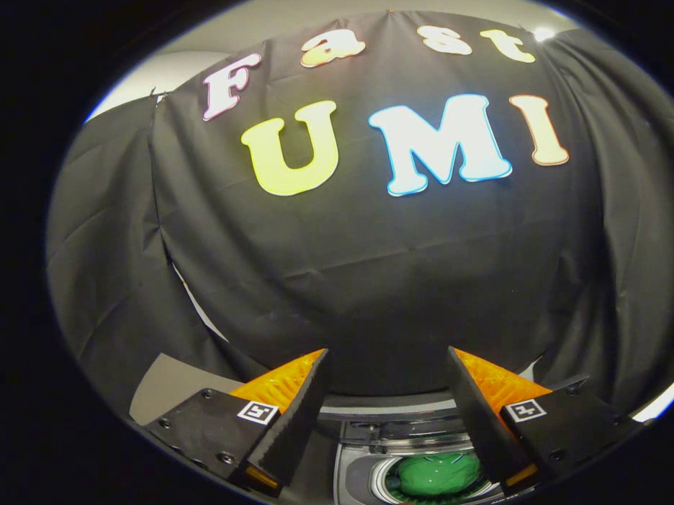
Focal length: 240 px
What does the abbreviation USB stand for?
Universal Serial Bus
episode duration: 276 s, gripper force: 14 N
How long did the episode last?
276 s
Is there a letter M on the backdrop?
Yes, a large M with a blue edge is on the backdrop.
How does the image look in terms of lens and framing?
Wide fisheye view with dark corners
Tell me how far into the scene the surface at <356, 276> sits, measured from the camera. Report lengths in mm. Format: JSON
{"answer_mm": 742}
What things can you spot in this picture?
There are colourful cut-out letters, a dark cloth backdrop, two gripper fingers with orange parts and square markers, and something green in a round opening at the bottom.
From this vantage point, how far off is the black cloth wall at <386, 266>? Report lengths in mm. Format: JSON
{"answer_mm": 707}
